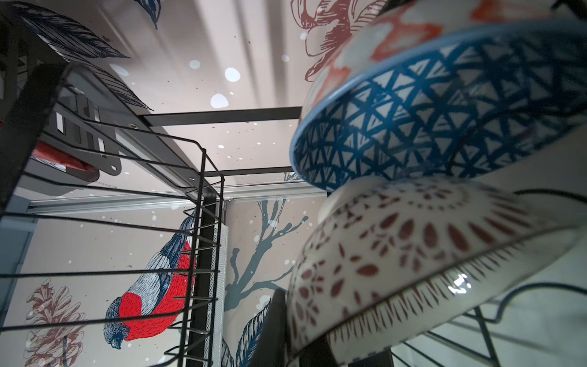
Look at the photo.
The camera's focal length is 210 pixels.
For this photo, is the spot at pixel <88, 84> or the spot at pixel <73, 52> closer to the camera?
The spot at pixel <88, 84>, by the look of it.
For this photo, is the spot at pixel <519, 83> or the spot at pixel <94, 335> closer to the camera?
The spot at pixel <519, 83>, by the look of it.
For this photo, is the spot at pixel <271, 91> or the spot at pixel <452, 130> closer to the camera?
The spot at pixel <452, 130>, by the look of it.
What's the distance between the spot at pixel <88, 172> and the spot at pixel <271, 91>?
About 252mm, straight-line.
From the camera, how far is the spot at pixel <88, 172>?
It's 217mm away.
So how far is the spot at pixel <73, 52> from the spot at pixel <88, 84>?
I'd say 249mm.
